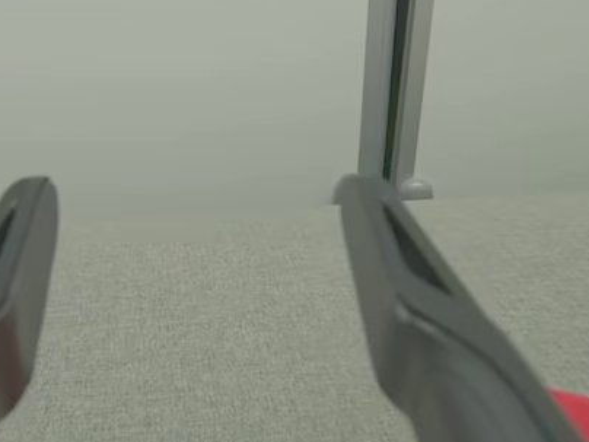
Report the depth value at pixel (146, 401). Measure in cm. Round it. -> Around 31cm
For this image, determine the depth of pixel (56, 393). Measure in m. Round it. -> Around 0.32m
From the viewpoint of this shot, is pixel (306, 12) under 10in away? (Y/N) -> N
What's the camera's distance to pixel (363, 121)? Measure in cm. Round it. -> Around 81cm
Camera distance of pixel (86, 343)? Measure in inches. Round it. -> Around 14in
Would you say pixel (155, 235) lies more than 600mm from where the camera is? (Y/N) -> N
